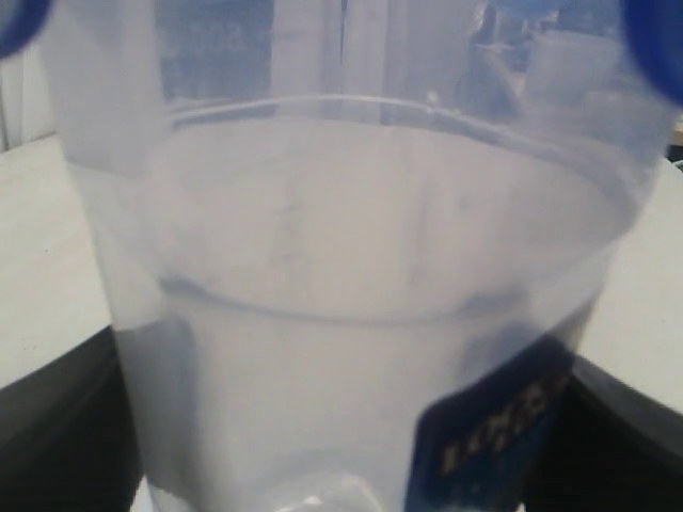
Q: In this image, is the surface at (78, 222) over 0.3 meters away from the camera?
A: Yes
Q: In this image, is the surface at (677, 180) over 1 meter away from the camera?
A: No
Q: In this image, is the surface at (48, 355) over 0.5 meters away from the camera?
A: No
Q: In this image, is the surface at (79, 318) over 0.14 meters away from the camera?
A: Yes
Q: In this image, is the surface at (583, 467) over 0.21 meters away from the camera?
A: No
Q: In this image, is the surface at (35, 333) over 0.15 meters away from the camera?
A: Yes
